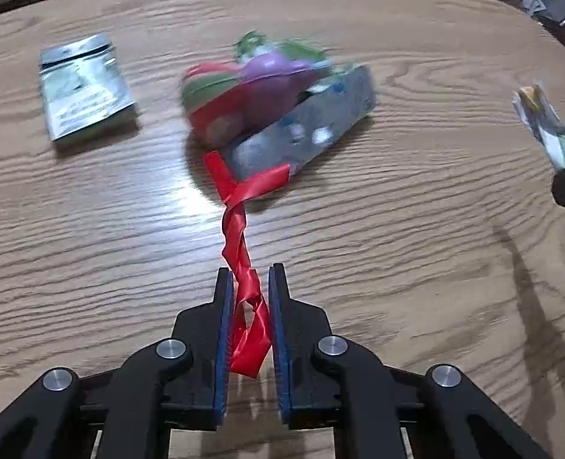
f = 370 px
**Can you see whether the surface at (175, 71) or the surface at (261, 112) is farther from the camera?**
surface at (175, 71)

**Guess how far the surface at (329, 455) is from the lens. Give it in centimetres. Just the number.**
13.9

**Is the surface at (6, 344) more in the foreground than the surface at (48, 98)?**
yes

**Estimate how far from the lens the surface at (216, 95) is. Give it in centimetres. Just the number.**
16.3

**what is distance of the surface at (271, 149) to the camera
Give it in centimetres. Just the number.**
18.5

**Q: distance between the surface at (216, 95) and the surface at (48, 98)? Give it in centimetres. Just the number.**
12.4

